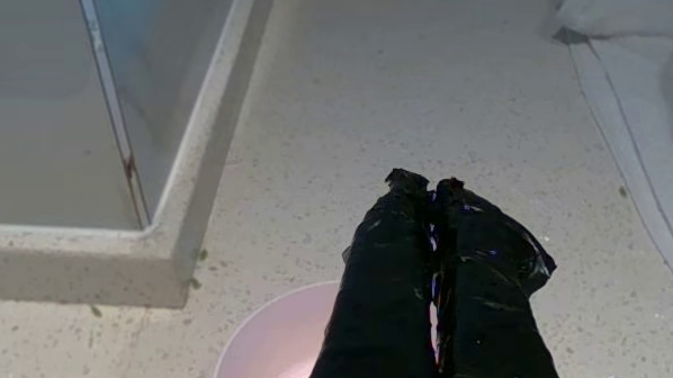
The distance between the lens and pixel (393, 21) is 64 centimeters.
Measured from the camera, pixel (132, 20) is 36 centimeters away.
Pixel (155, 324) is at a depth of 39 centimeters.
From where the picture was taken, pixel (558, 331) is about 39 centimeters away.
